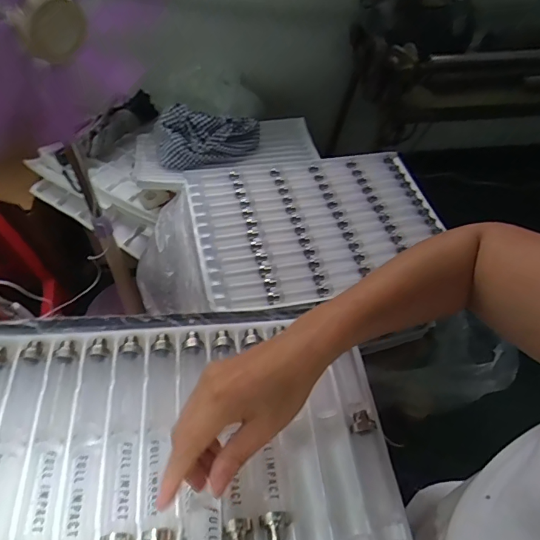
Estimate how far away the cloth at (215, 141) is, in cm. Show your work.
Edges: (161, 135), (260, 135)
Physical span ≈ 23.8 cm
Span in pixels = 260 − 161 = 99 px
Focal length ≈ 440 px
Distance = focal length × physical span ÷ span in pixels = 440 × 23.8 ÷ 99 = 105.8 cm
